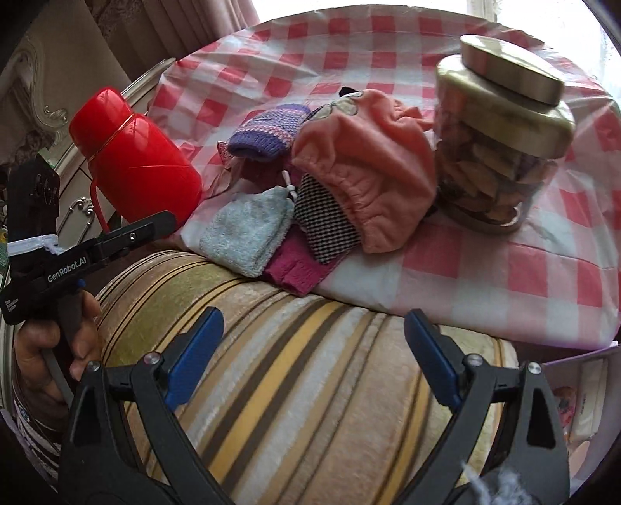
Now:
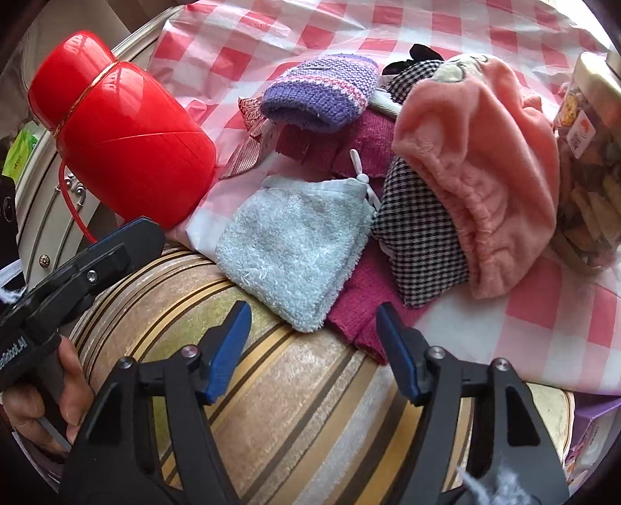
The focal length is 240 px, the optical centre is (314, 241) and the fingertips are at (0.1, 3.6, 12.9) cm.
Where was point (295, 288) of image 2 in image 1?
[243, 249]
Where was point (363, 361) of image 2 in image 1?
[286, 294]
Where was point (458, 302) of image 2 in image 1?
[359, 258]
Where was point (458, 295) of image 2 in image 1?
[359, 253]
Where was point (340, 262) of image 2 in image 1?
[270, 233]
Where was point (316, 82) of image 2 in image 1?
[259, 130]
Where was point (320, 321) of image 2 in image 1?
[259, 271]
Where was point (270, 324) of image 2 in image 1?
[230, 278]
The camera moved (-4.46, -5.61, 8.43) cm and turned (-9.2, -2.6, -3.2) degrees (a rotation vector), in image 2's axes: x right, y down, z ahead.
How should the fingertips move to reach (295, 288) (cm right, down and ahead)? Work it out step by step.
Match in image 1: (243, 249)
Lens distortion: small
Without the rotation = (243, 249) rotated by (9.2, 2.6, 3.2) degrees = (255, 207)
Parallax in y = 207 − 288 = -81 px
Pixels from centre = 207 − 241 = -34 px
Depth = (focal length × move down − pixels from centre × move ahead) ÷ parallax = (240 × (-5.61) − (-34) × 8.43) ÷ (-81) = (-1346.4 − (-286.62)) ÷ (-81) = -1059.78 ÷ (-81) = 13.1 cm
Right of the camera = (x − centre x) × depth ÷ focal length = (295 − 314) × 13.1 ÷ 240 = -1.0 cm
Down from the camera = (y − centre y) × depth ÷ focal length = (288 − 241) × 13.1 ÷ 240 = 2.6 cm
From the fingertips = (right, down, depth) − fingertips = (-1.0, 2.6, 13.1) − (0.1, 3.6, 12.9) = (-1.1, -1.0, 0.2) cm
Between the fingers? yes
